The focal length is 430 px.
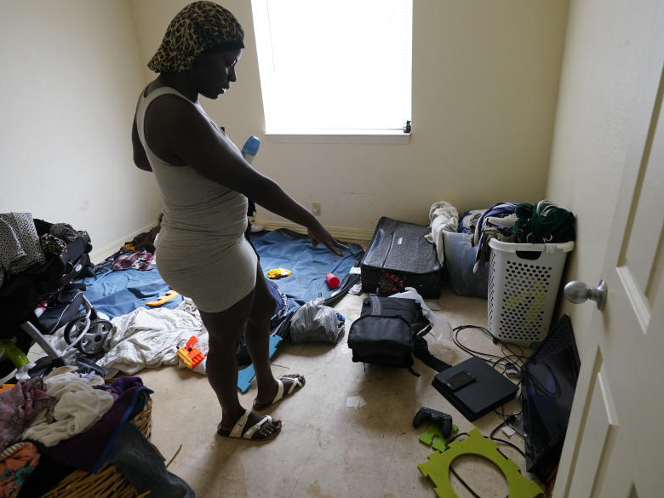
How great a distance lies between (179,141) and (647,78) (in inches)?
37.9

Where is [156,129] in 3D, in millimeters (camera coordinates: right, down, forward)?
(-457, -309, 1090)

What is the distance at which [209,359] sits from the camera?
146cm

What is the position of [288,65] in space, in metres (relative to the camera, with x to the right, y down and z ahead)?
(-0.33, -1.37, 3.18)

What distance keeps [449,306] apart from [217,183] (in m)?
1.71

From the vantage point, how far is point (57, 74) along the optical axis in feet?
9.19

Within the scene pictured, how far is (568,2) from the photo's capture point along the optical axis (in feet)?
7.91

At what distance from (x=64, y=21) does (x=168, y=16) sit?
0.75 metres

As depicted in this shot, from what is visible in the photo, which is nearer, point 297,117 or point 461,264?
point 461,264

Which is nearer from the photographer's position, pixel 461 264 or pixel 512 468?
pixel 512 468

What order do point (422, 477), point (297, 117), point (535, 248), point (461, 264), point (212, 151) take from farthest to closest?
point (297, 117) → point (461, 264) → point (535, 248) → point (422, 477) → point (212, 151)

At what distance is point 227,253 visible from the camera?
4.25ft

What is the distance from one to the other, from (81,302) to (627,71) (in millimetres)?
2430

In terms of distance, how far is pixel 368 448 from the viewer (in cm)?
159

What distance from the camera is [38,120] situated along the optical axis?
2703 millimetres

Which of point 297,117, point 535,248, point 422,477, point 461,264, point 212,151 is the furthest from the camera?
point 297,117

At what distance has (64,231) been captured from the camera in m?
1.87

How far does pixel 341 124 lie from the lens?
3.22 m

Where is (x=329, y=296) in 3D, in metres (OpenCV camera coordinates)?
(-0.02, 0.29, 2.60)

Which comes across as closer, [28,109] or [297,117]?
[28,109]

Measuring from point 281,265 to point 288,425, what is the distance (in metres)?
1.47

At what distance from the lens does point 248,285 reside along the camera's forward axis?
1366mm

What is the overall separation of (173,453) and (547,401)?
1.40 m
